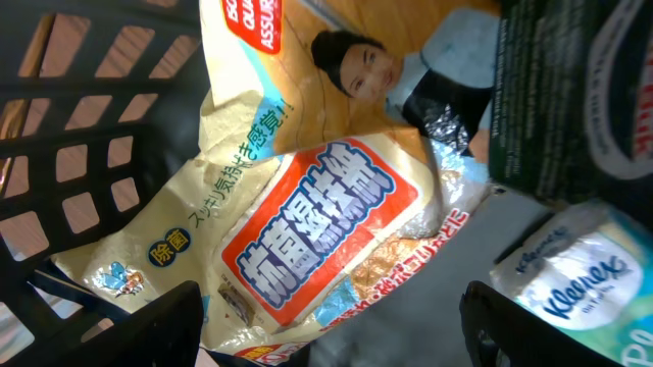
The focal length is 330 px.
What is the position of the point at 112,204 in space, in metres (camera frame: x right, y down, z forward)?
(-0.113, 0.011, 0.171)

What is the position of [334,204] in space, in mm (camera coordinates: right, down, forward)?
(2, 7, 119)

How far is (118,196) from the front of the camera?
174mm

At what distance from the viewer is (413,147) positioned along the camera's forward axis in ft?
0.32

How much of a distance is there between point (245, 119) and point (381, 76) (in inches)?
1.81

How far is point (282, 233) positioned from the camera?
0.430 feet

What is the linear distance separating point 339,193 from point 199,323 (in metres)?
0.06

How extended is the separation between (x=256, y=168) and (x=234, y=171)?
0.035ft

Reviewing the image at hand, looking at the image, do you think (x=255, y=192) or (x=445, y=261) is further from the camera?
(x=445, y=261)

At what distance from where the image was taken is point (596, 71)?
0.249 feet

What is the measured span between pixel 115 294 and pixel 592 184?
6.92 inches

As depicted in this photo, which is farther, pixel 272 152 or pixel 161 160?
pixel 161 160

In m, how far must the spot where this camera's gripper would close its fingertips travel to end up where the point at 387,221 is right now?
0.04

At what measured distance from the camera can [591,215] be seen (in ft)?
0.38

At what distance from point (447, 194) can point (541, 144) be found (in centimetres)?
3.0

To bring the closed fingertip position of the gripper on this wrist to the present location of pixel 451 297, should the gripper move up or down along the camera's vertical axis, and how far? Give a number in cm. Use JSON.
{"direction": "down", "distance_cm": 2.3}

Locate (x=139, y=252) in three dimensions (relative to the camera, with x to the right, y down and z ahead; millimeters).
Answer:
(-79, 28, 136)

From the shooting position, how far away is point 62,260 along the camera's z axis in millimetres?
142

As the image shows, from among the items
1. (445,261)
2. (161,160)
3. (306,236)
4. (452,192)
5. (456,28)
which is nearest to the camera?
(456,28)

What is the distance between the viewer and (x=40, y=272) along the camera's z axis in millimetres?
142

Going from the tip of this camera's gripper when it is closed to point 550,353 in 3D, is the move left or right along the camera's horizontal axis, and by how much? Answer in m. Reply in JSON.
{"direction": "right", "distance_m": 0.041}

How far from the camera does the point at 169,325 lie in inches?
3.13

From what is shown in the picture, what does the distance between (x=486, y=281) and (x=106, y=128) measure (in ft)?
0.62

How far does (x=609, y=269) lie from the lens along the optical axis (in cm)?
10.9

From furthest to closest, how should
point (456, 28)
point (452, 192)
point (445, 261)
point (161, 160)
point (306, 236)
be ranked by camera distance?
point (161, 160), point (445, 261), point (306, 236), point (452, 192), point (456, 28)

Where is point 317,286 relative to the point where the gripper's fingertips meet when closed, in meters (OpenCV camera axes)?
(-0.003, 0.007, 0.037)

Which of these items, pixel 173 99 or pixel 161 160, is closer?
pixel 173 99
